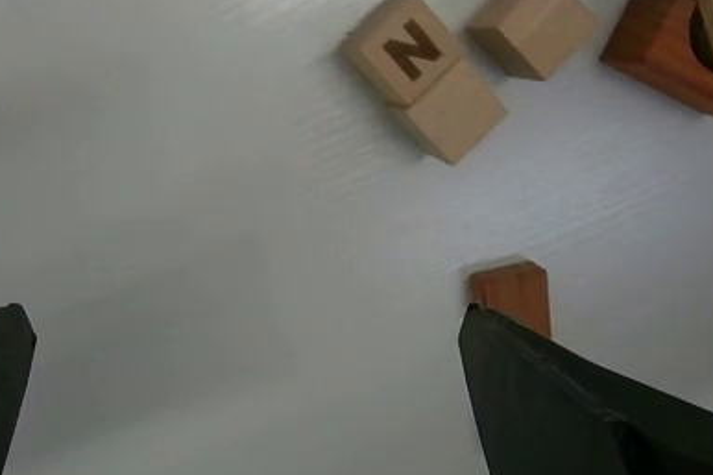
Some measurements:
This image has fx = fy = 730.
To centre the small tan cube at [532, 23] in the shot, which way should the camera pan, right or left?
right
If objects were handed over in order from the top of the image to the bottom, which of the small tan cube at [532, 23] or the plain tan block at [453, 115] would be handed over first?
the small tan cube
